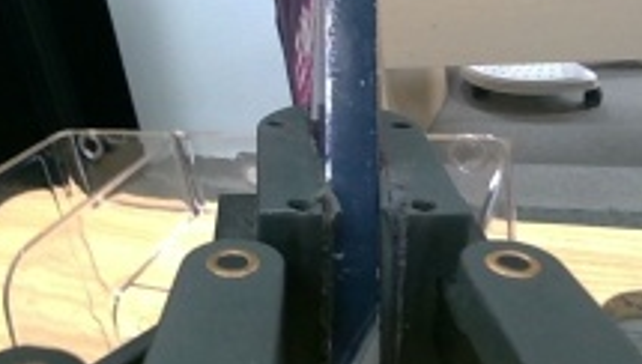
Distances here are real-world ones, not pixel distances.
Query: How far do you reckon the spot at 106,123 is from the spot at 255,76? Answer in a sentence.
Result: Going straight from the spot at 106,123 to the spot at 255,76 covers 16.7 in.
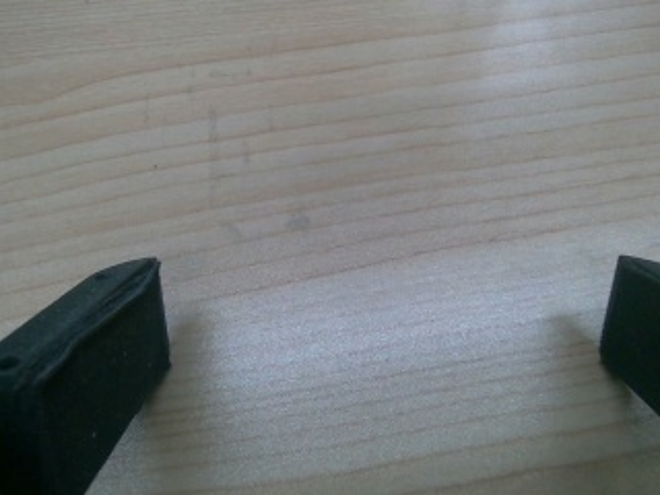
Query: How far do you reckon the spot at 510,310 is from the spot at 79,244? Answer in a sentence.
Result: Going straight from the spot at 510,310 to the spot at 79,244 covers 4.2 in.
